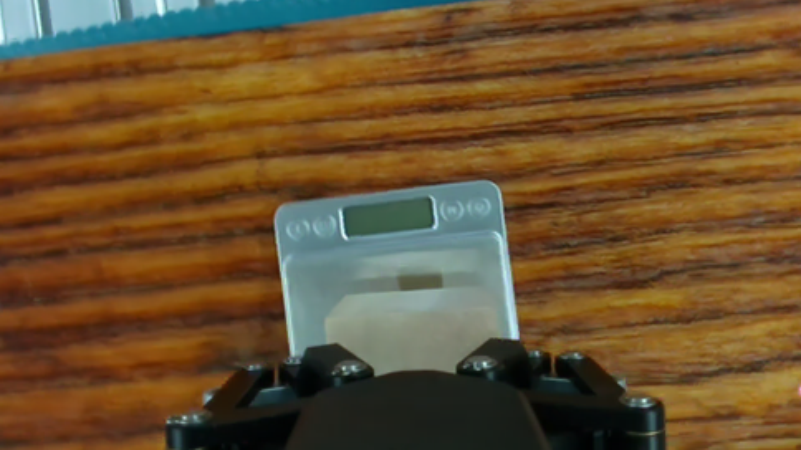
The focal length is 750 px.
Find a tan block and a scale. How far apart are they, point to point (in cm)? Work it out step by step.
Tan block: at (406, 328), depth ≈ 34.3 cm
Scale: at (388, 219), depth ≈ 34.3 cm
Offset in the image plane ≈ 5.1 cm
Depth offset = 34.3 - 34.3 = 0.0 cm
Distance = sqrt(offset in the image plane^2 + depth offset^2) = sqrt(5.1^2 + 0.0^2) = 5.1 cm
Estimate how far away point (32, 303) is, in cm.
36.0
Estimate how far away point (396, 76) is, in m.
0.353
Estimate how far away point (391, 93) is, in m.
0.353
